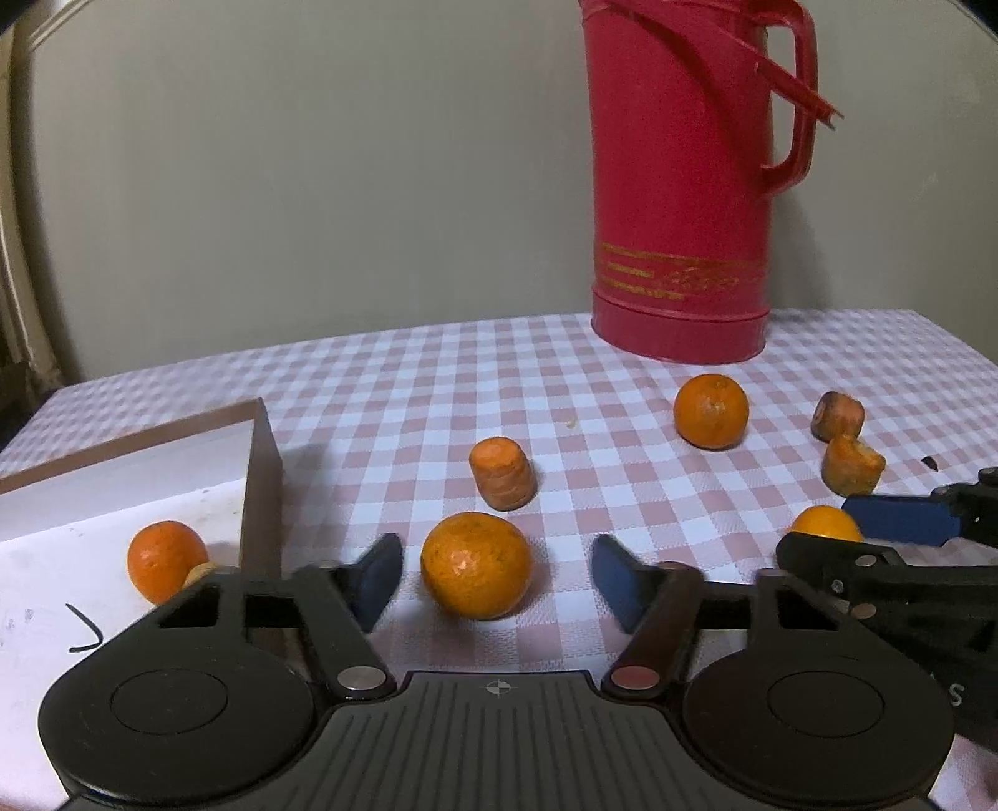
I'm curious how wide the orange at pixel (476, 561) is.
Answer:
38 millimetres
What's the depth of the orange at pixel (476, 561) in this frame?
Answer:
146 millimetres
